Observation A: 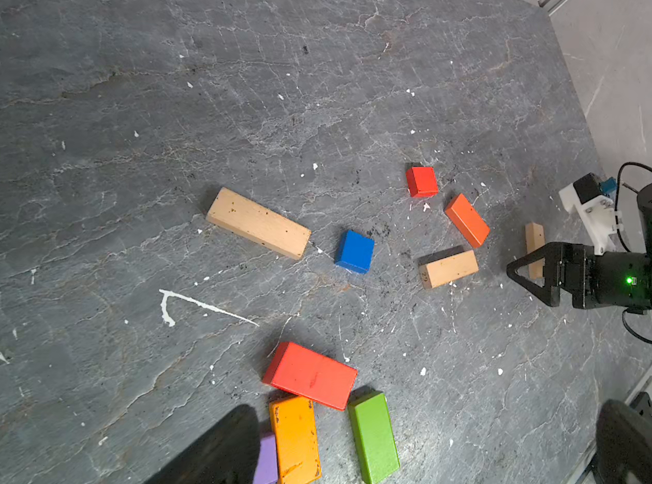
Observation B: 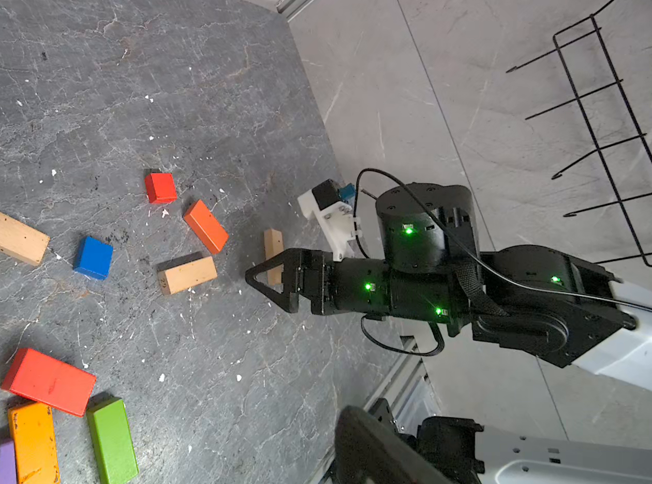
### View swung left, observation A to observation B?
no

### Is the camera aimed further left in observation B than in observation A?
no

